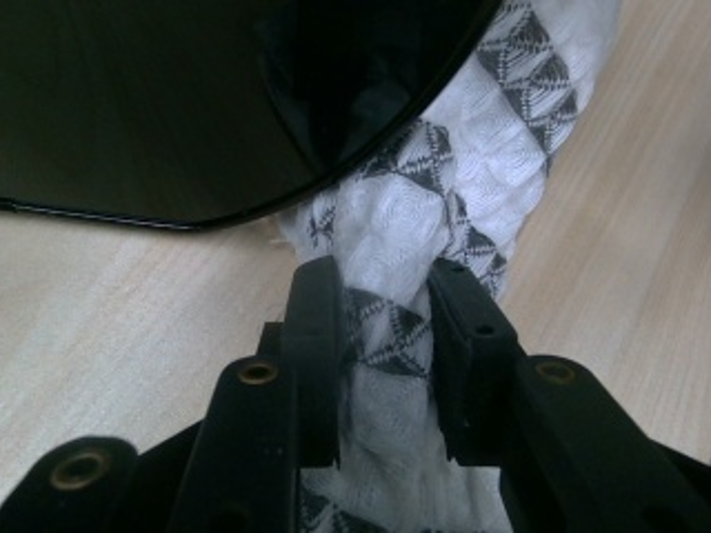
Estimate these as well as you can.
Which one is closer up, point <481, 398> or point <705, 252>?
point <481, 398>
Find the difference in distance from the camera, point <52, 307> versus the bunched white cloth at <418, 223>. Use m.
0.027
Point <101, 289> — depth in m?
0.115
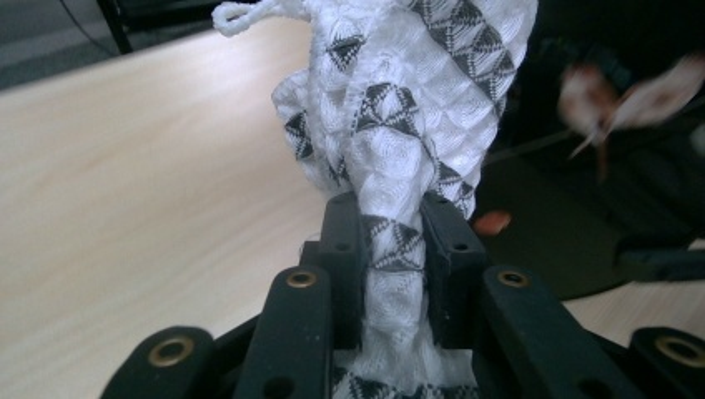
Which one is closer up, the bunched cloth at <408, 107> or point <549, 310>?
point <549, 310>
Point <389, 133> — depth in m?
0.084
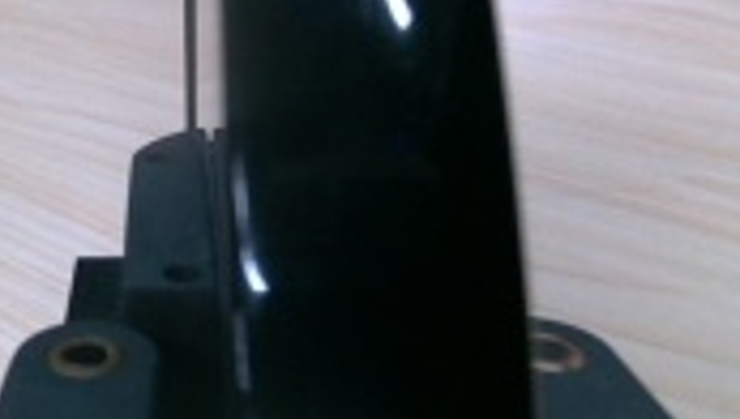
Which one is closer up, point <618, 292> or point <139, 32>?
point <618, 292>
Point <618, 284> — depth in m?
0.298
